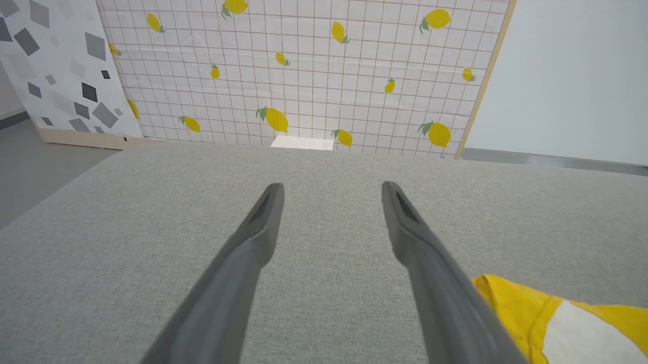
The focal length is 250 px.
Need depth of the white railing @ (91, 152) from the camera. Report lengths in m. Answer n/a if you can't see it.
n/a
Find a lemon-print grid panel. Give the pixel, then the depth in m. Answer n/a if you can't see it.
(304, 66), 0.796 m
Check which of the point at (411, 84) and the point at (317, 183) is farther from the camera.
the point at (411, 84)
